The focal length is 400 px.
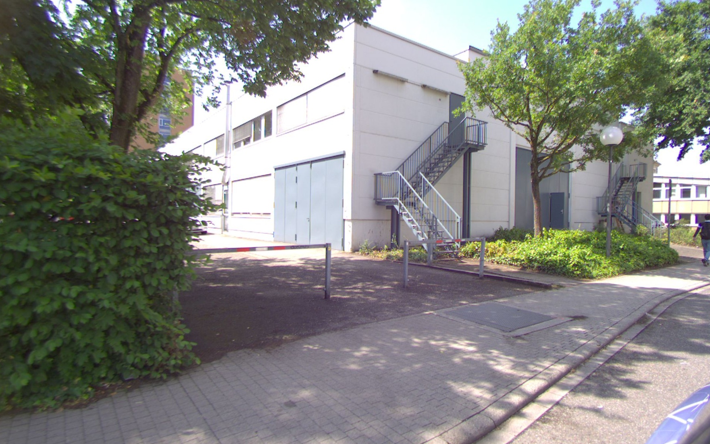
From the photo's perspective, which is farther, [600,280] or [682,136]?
[682,136]

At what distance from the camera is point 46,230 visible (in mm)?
3157

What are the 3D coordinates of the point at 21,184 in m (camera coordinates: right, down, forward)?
(-2.46, -0.27, 2.97)

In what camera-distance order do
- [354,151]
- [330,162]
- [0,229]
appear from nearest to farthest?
[0,229]
[354,151]
[330,162]

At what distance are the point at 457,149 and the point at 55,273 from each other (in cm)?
1586

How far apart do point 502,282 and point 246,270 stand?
572 centimetres

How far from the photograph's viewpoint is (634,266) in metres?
11.1

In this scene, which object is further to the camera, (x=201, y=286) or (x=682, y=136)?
(x=682, y=136)

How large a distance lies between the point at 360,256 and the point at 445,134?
275 inches

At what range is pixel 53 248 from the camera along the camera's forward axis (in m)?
3.11

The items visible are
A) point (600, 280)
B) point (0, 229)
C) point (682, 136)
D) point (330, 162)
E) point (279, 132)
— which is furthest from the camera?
point (682, 136)

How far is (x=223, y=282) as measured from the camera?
7.69 meters

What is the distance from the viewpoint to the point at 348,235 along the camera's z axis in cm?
1410

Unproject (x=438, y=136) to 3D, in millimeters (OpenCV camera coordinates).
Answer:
(3450, -3362, 16340)

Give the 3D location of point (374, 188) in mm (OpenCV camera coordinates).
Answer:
(700, -1151, 14426)

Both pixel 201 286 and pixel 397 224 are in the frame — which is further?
pixel 397 224

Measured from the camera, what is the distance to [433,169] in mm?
16165

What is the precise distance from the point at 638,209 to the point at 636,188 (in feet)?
7.28

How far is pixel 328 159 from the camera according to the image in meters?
15.0

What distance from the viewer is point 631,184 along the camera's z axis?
2789 cm

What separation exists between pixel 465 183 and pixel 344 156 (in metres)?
5.51

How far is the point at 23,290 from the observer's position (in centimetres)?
302

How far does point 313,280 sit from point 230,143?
723 inches
